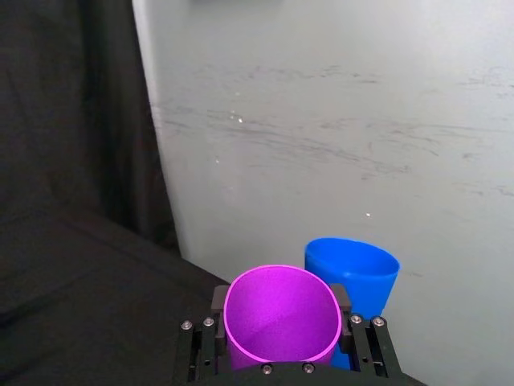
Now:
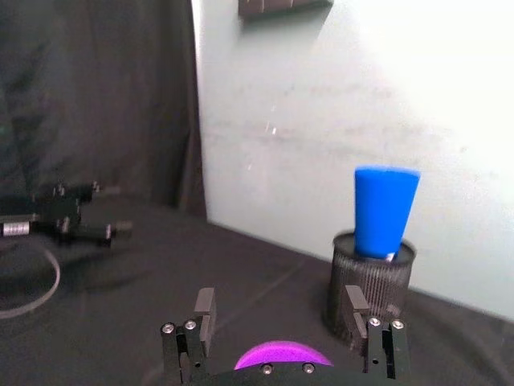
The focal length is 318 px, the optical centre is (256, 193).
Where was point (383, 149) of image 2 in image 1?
[366, 151]
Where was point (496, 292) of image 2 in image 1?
[497, 326]
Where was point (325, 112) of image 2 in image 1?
[297, 100]
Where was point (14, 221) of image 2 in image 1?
out of view
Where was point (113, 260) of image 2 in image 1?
[13, 329]
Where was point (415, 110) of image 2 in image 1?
[407, 103]
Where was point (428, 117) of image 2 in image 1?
[423, 113]
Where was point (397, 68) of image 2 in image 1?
[384, 46]
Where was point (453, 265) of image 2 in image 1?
[447, 291]
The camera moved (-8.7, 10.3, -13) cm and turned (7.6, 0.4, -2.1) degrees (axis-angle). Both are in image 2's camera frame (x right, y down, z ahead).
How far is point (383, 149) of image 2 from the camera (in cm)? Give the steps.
Same point in image 1: (366, 151)
Lens distortion: small
Without the rotation = (366, 151) rotated by (-7.6, -0.4, 2.1) degrees = (363, 197)
Parallax in y = 197 - 149 = 48 px
Pixels from centre = 197 - 193 = 4 px
Depth = (focal length * move down - pixels from centre * move ahead) / parallax = (318 * 10.3 - 4 * (-13)) / 48 = (3275.4 - (-52)) / 48 = 3327.4 / 48 = 69.3 cm
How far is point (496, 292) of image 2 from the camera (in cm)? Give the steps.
Same point in image 1: (497, 326)
Lens distortion: small
Without the rotation = (497, 326) rotated by (-7.6, -0.4, 2.1) degrees = (504, 387)
Parallax in y = 387 - 292 = 95 px
Pixels from centre = 387 - 193 = 194 px
Depth = (focal length * move down - pixels from centre * move ahead) / parallax = (318 * 10.3 - 194 * (-13)) / 95 = (3275.4 - (-2522)) / 95 = 5797.4 / 95 = 61.0 cm
